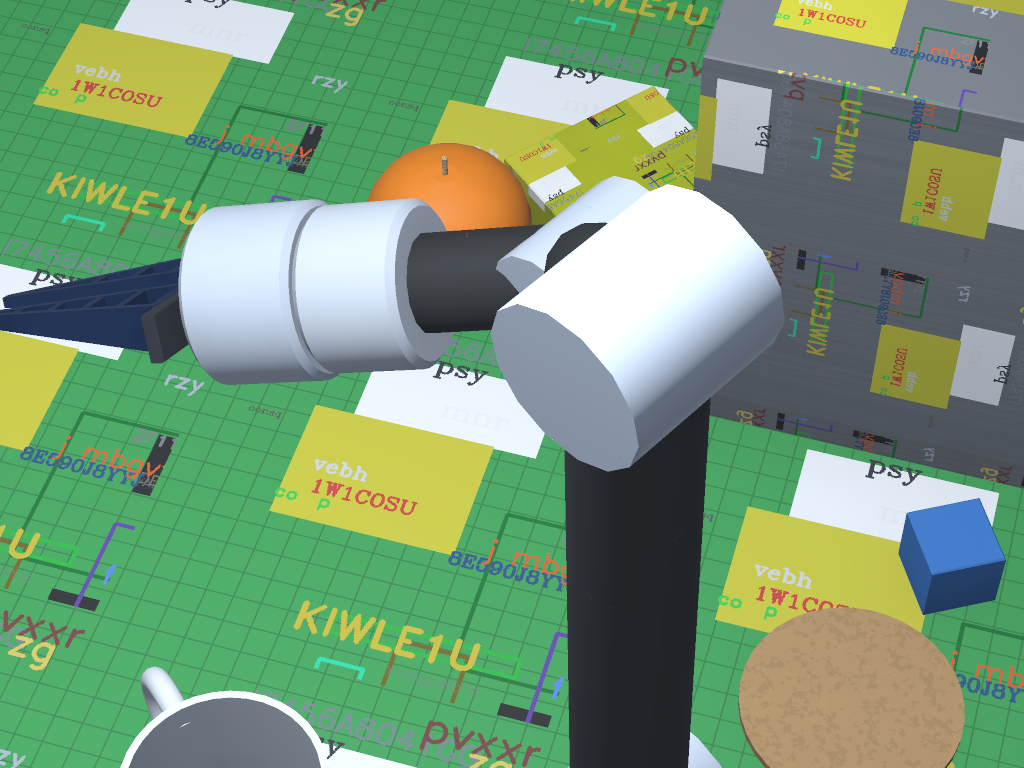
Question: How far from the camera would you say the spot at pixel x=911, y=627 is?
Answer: 1.010 m

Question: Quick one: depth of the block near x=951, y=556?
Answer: 0.998 m

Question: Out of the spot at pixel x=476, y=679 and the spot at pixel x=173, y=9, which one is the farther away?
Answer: the spot at pixel x=173, y=9

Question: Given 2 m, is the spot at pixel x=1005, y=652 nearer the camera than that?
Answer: yes

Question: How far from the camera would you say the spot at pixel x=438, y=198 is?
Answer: 1.074 m

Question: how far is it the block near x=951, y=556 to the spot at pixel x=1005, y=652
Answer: 0.049 m

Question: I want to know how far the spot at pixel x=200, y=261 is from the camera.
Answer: 0.937 m

